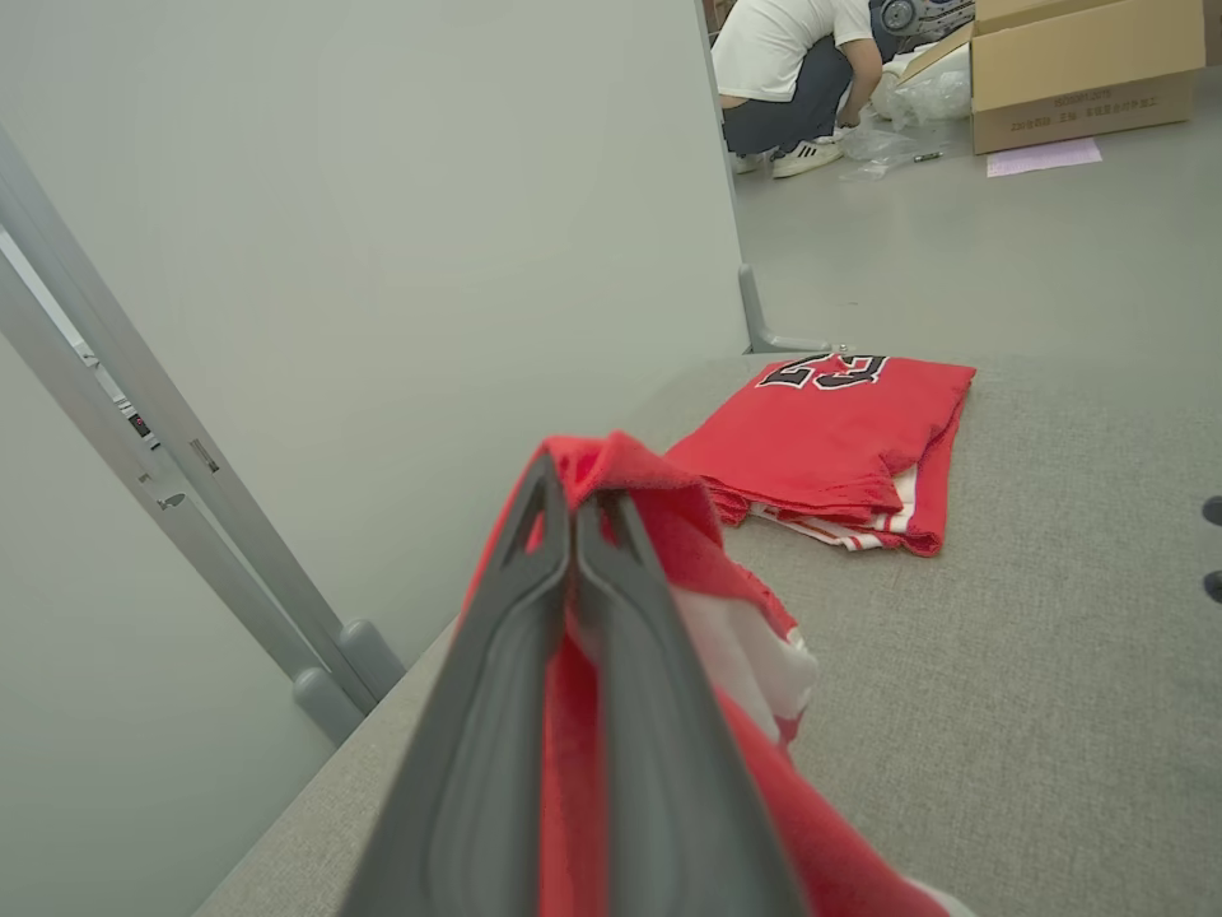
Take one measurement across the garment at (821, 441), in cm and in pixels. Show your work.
True span ≈ 19.8 cm
Opposite edges: (707, 420), (949, 466)
Apparent span = √((949 − 707)² + (466 − 420)²) = 246 px
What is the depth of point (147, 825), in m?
0.536
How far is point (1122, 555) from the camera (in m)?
0.333
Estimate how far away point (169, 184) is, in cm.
50.7
